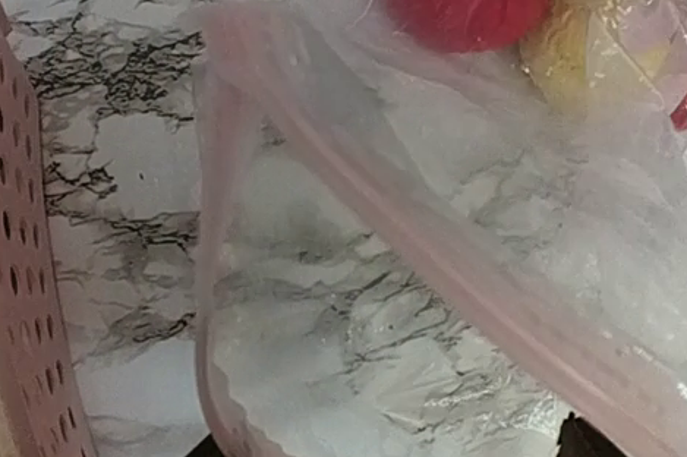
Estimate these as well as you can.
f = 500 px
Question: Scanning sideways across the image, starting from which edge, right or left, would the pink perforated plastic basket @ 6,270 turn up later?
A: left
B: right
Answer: B

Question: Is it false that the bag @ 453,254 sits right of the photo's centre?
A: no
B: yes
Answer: A

